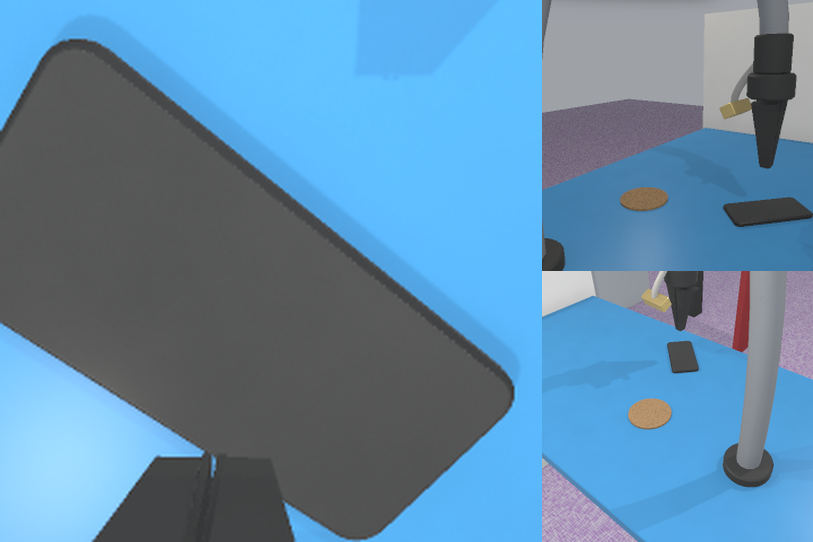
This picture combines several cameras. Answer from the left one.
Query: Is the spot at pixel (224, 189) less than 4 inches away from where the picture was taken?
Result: No.
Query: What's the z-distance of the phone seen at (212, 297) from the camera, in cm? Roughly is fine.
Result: 17 centimetres.
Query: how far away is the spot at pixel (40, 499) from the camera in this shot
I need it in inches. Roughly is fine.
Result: 8 inches.
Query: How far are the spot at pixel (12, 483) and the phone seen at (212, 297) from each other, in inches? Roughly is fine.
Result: 4 inches.
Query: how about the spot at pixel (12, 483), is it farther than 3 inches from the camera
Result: Yes.
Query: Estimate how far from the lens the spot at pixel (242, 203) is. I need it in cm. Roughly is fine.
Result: 16 centimetres.
